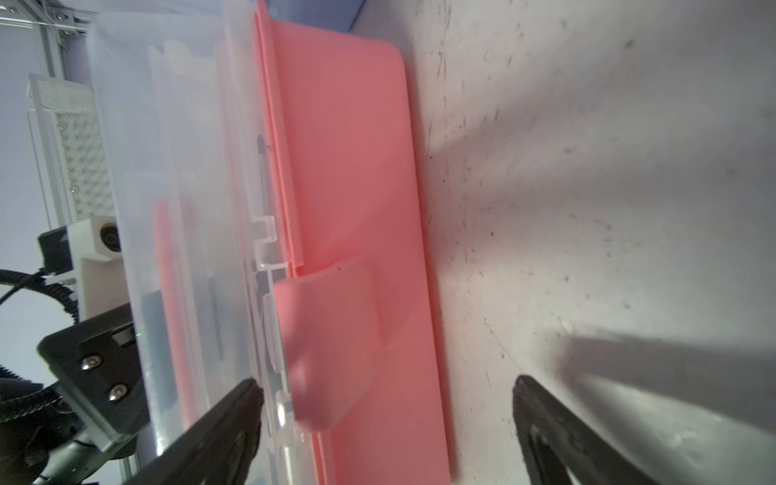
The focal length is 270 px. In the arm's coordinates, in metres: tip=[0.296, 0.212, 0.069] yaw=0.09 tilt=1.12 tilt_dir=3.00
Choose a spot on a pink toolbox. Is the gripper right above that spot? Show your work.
Pink toolbox: pixel (254, 113)
Where the gripper would land: (501, 347)
Gap right in the image ≈ -0.048 m
Gap up in the image ≈ 0.090 m
Image right, in the arm's axes = (cos(yaw), sin(yaw)) = (cos(0.09), sin(0.09)) = (0.996, 0.090)
Image up, in the arm's axes = (-sin(yaw), cos(yaw)) = (-0.090, 0.996)
Move = gap right · image right + gap up · image up = -0.048 · (0.996, 0.090) + 0.090 · (-0.090, 0.996) = (-0.056, 0.085) m
Goal = tip + move = (0.296, 0.212) + (-0.056, 0.085) = (0.240, 0.297) m
Distance to move = √((-0.056)² + 0.085²) = 0.102 m
Lined up (within 0.02 m)? 0.102 ≥ 0.02, so no
